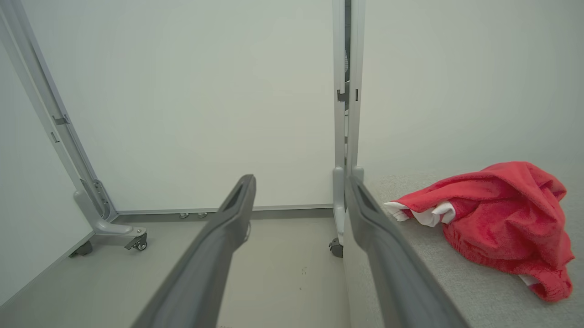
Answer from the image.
- the crumpled red garment at (502, 227) observed depth: 22.0 cm
- larger camera distance point (331, 128) or the grey seat at (474, 284): point (331, 128)
- point (236, 64) vs point (212, 253) farther: point (236, 64)
- point (83, 45) z-depth: 67.1 cm
- camera depth of point (324, 94): 70.0 cm
- camera-to-point (284, 156) distance: 79.4 cm
- point (341, 258) distance to camera: 71.3 cm
